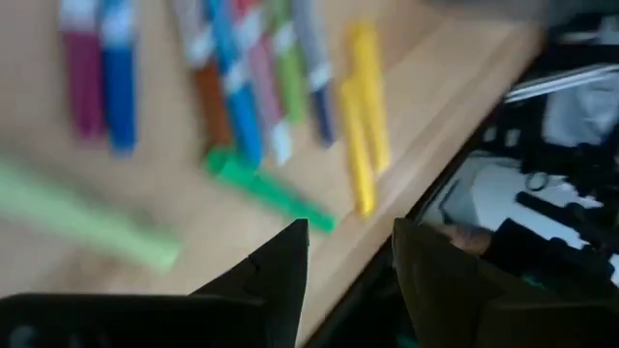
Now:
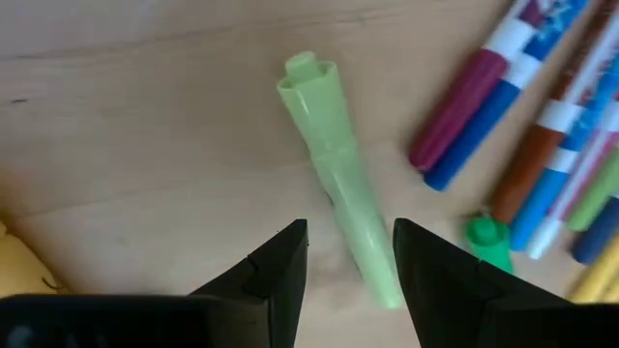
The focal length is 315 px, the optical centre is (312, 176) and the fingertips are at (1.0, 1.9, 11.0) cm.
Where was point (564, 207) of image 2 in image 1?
[275, 110]
